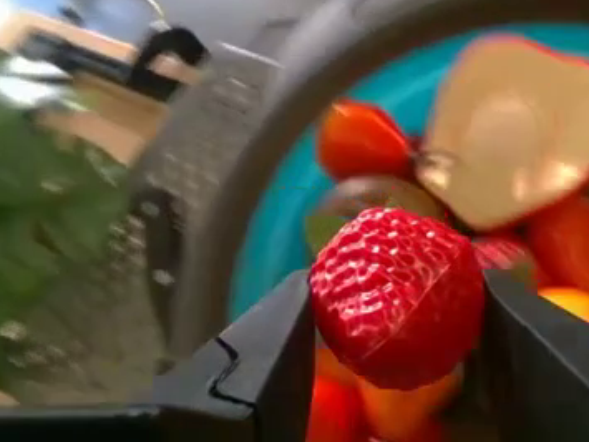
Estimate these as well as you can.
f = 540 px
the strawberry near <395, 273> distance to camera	0.09 m.
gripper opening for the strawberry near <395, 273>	0.03 m.
